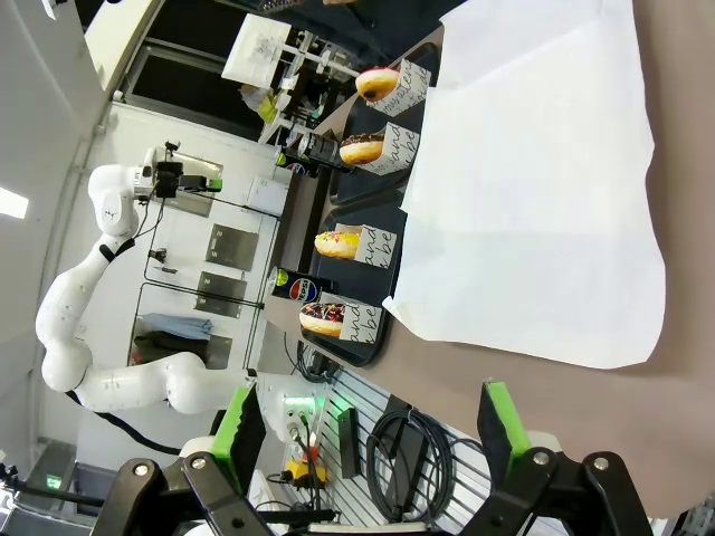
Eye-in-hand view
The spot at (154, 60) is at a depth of 351 cm.
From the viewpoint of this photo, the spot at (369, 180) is 70 cm away.
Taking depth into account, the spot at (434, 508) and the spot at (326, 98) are 266 cm apart.
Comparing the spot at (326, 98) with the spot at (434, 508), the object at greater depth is the spot at (326, 98).
